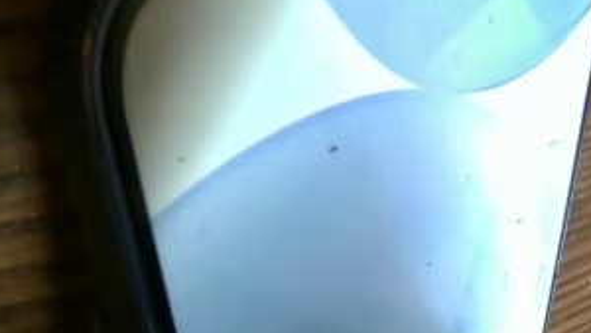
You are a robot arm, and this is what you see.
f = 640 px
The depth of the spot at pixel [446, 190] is 8.6 centimetres.
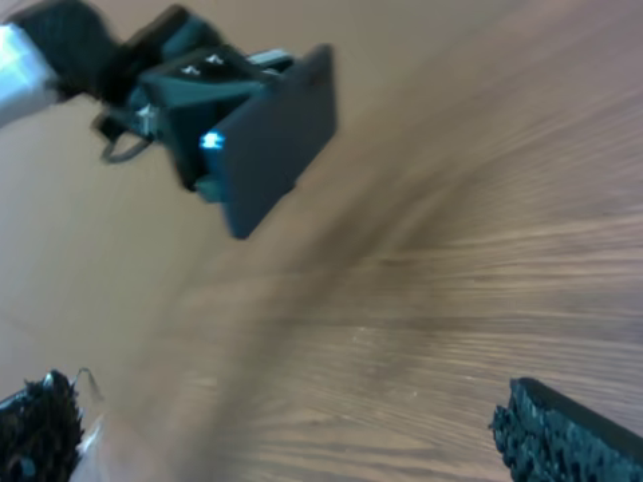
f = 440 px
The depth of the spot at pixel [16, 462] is 7.2 centimetres.
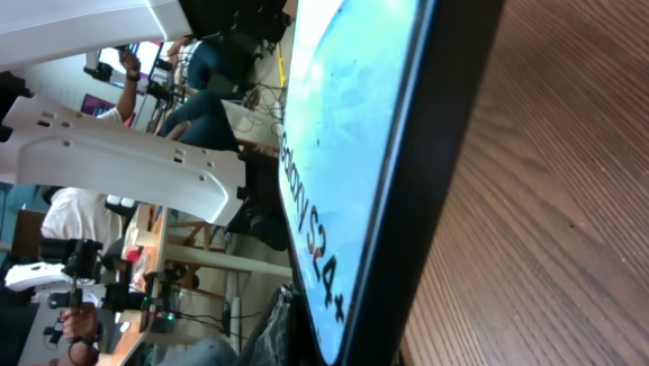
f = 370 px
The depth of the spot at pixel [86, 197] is 228.6 centimetres.
